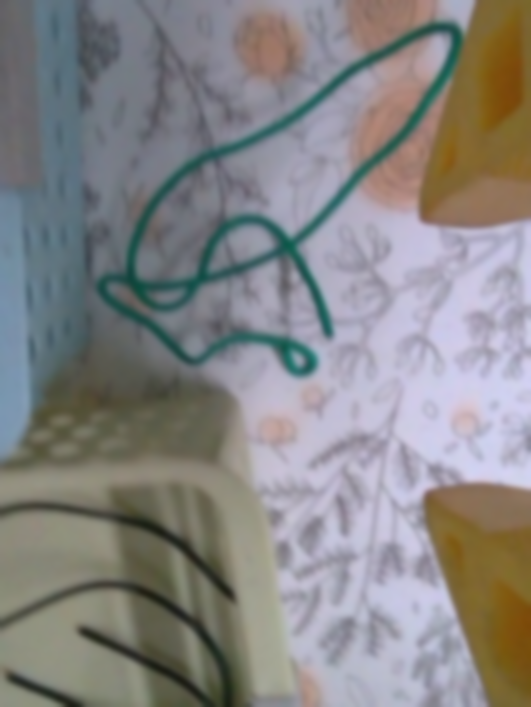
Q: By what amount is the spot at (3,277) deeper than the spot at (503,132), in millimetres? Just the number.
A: 53
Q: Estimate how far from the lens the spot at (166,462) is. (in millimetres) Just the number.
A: 128
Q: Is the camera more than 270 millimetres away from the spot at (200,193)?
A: no
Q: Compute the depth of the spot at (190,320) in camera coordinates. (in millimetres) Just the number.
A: 205
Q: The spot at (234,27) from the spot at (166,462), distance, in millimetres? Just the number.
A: 139
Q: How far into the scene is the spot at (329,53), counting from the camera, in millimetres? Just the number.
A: 182
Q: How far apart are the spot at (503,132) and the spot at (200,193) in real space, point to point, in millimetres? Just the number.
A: 140
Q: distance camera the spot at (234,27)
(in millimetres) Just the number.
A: 182
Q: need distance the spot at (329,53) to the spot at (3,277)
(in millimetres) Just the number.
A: 125
